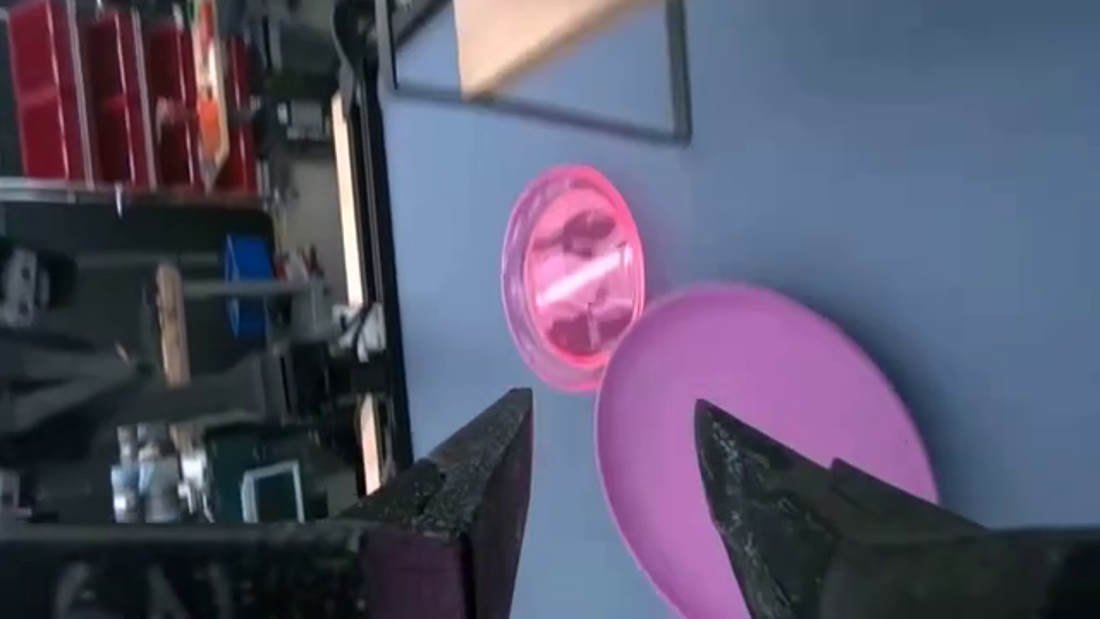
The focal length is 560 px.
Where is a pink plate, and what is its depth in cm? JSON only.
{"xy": [571, 260], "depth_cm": 40.7}
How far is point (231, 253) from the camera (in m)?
3.524
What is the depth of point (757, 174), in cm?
28.8
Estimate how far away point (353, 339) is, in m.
0.696
